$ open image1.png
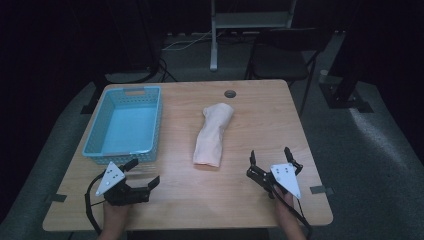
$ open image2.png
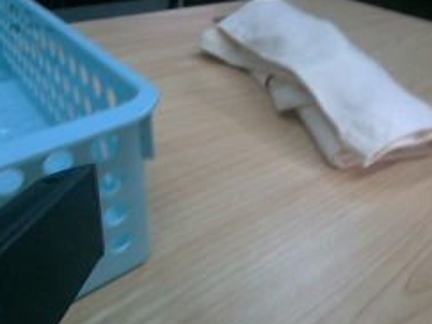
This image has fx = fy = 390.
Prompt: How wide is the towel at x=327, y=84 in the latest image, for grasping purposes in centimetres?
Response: 6.5 centimeters

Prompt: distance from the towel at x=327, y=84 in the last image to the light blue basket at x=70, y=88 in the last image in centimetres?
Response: 15.6 centimeters

